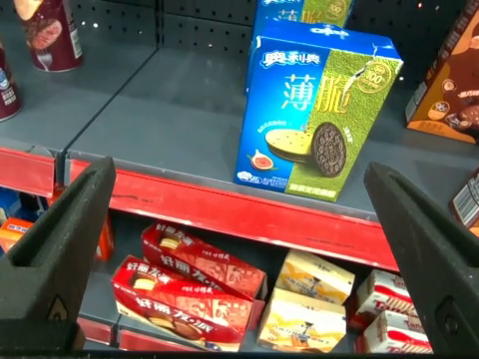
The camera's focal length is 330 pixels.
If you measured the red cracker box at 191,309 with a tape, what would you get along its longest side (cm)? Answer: 22.4 centimetres
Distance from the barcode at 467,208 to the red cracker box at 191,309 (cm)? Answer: 38.4 centimetres
